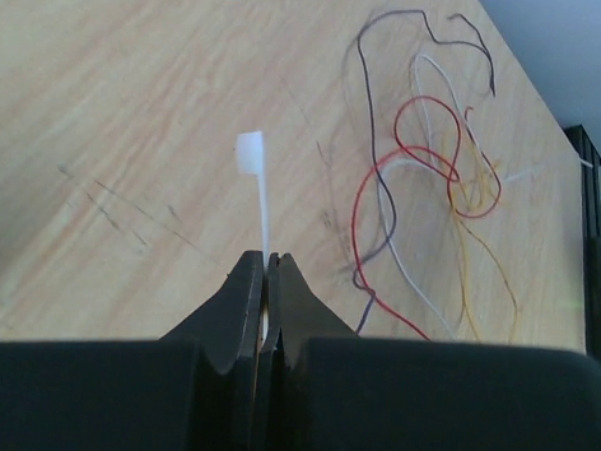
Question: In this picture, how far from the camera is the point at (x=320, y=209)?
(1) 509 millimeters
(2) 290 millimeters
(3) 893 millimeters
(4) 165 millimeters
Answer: 2

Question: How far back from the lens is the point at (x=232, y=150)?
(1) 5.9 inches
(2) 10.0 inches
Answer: 2

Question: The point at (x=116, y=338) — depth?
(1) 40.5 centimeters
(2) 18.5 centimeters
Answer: 2

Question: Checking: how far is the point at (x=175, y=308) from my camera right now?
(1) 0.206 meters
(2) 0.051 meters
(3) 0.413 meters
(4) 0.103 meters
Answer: 1

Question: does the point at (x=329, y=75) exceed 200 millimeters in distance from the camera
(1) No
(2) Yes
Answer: 2

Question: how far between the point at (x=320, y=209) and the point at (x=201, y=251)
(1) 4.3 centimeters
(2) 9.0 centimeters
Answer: 2

